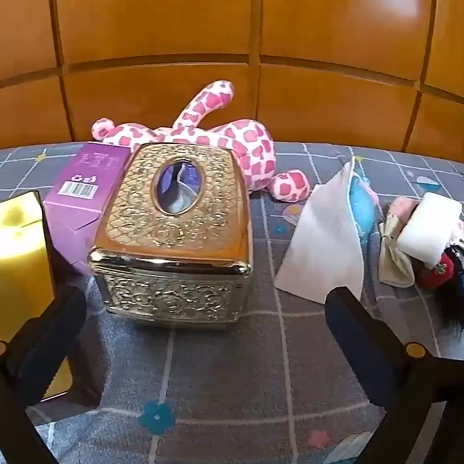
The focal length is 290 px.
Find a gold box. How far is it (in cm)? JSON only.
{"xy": [167, 268], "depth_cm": 18.4}
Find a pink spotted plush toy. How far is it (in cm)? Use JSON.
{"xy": [250, 141], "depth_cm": 31.4}
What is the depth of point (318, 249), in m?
0.31
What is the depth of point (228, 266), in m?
0.18
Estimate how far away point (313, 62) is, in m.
0.46
